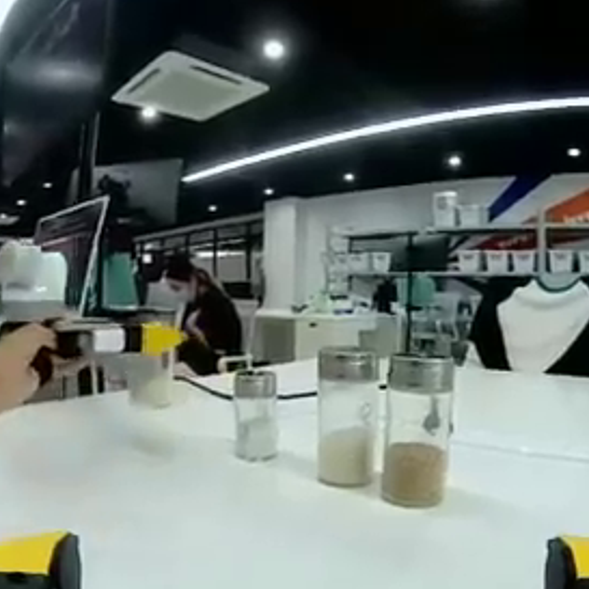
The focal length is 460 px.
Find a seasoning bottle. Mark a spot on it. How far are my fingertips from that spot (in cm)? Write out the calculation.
Where the fingertips would meet: at (349, 524), depth ≈ 12.8 cm
Seasoning bottle: at (419, 380), depth ≈ 34.3 cm
Ahead = object depth - fingertip depth = 34.3 - 12.8 = 21.5 cm
Right of the fingertips ≈ 7.1 cm
Down from the fingertips ≈ -2.3 cm
Straight-line distance = sqrt(ahead^2 + right^2 + down^2) = sqrt(21.5^2 + 7.1^2 + (-2.3)^2) = 22.8 cm
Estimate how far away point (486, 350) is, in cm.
122.7
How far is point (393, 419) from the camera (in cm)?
35.8
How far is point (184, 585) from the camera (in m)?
0.237
